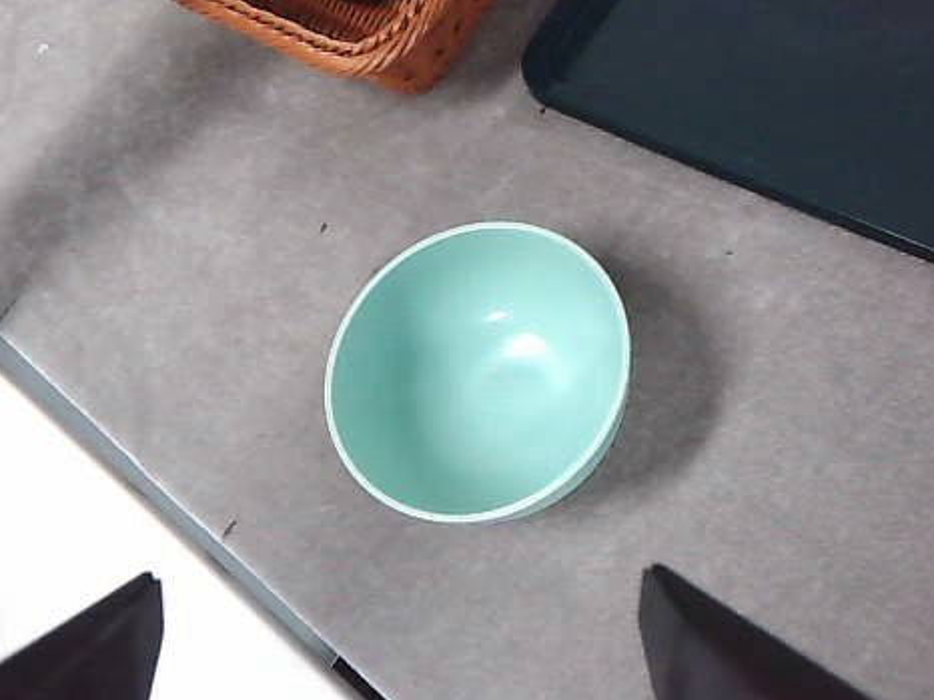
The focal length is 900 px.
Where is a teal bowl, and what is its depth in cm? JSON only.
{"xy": [480, 354], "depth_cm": 39.2}
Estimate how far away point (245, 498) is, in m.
0.422
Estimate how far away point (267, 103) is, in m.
0.511
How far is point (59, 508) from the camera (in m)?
0.469
